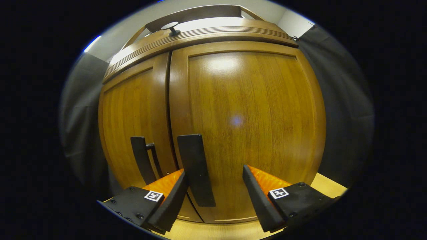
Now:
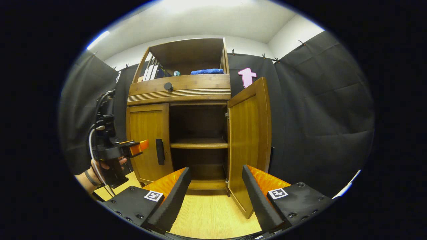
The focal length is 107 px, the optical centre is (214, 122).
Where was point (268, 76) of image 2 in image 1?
hidden
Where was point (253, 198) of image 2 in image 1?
on the gripper
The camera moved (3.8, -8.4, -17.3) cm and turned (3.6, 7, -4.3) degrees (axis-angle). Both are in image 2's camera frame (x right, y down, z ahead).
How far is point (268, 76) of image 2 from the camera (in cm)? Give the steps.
In image 1: hidden, so can't triangulate
Depth by eye ≈ 94.7 cm
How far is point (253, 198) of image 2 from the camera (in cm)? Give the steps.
In image 1: it moves with the camera, so can't triangulate
Depth by eye ≈ 7.6 cm
